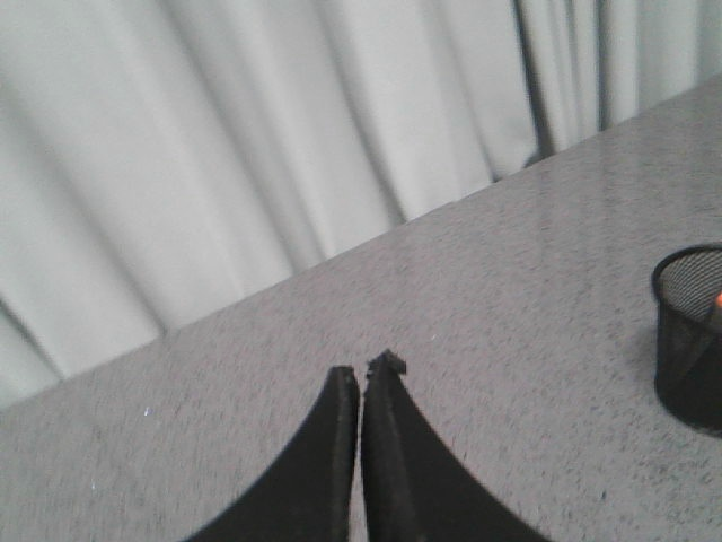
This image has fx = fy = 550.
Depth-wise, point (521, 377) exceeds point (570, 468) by 72 millimetres.
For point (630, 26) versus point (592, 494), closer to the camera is point (592, 494).
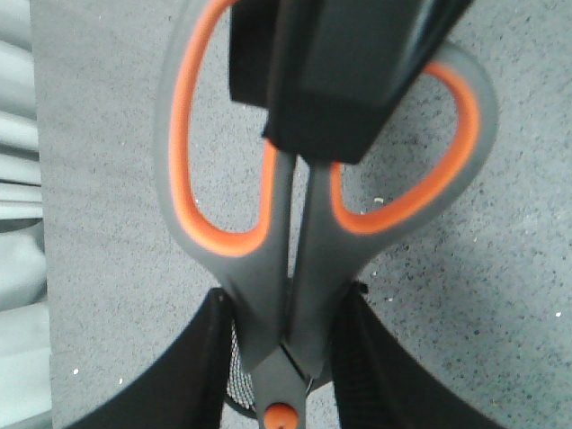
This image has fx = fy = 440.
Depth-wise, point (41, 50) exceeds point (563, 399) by 362 millimetres.
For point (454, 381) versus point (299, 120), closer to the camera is point (299, 120).
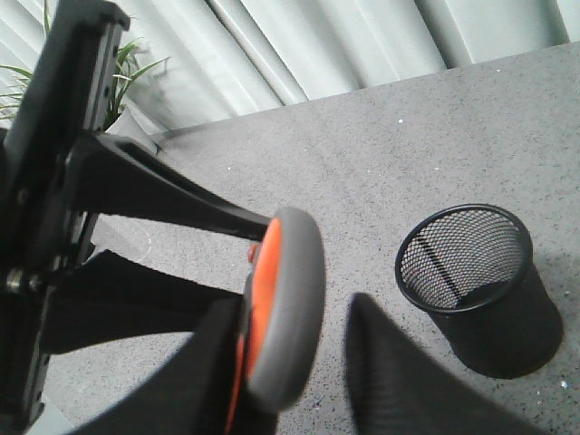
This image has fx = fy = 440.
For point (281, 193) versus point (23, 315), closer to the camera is point (23, 315).
